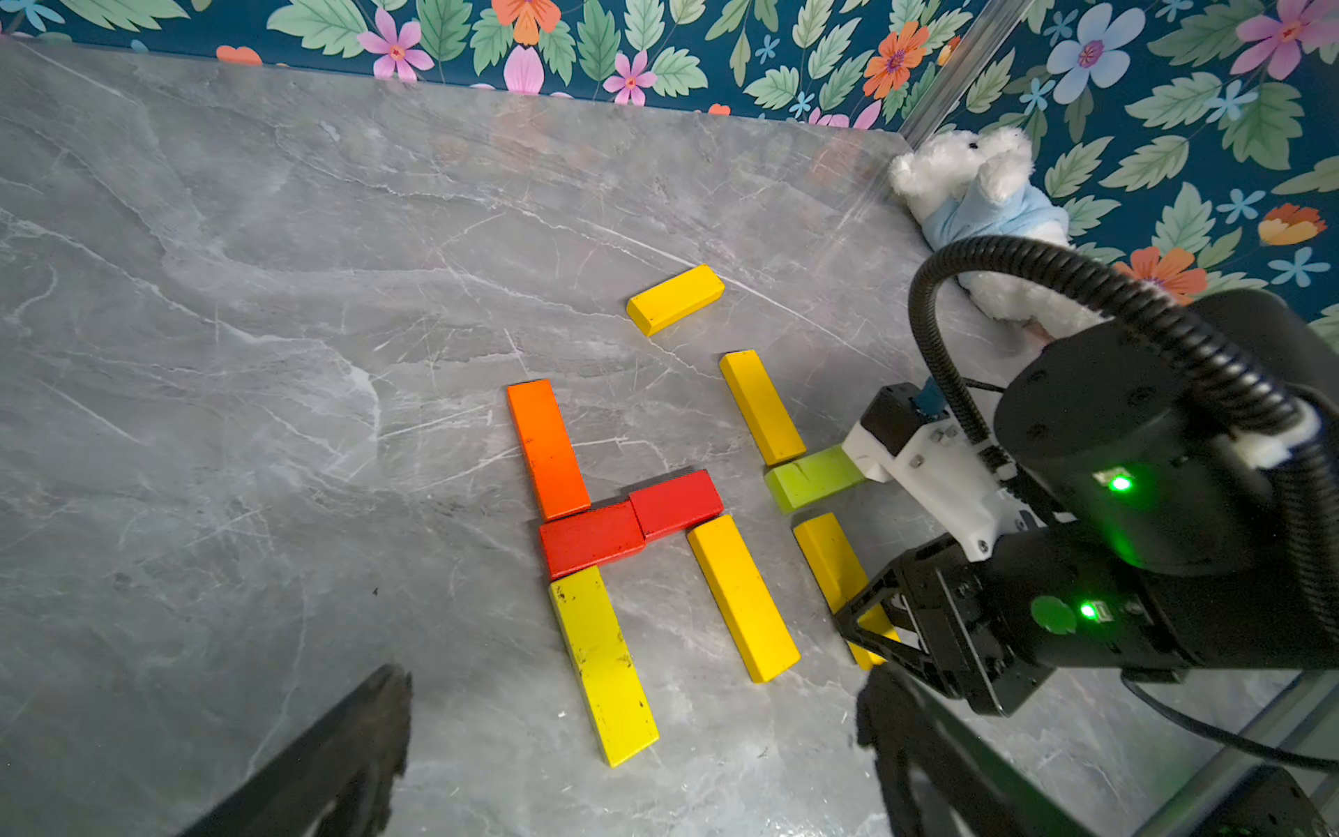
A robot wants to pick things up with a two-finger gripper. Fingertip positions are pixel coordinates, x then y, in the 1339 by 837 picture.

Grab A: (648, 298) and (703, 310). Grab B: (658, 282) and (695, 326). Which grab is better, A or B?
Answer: B

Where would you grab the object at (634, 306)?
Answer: [[672, 272], [690, 334]]

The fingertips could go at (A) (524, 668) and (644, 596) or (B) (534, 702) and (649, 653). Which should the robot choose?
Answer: A

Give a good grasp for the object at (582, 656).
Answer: [[593, 476], [650, 592]]

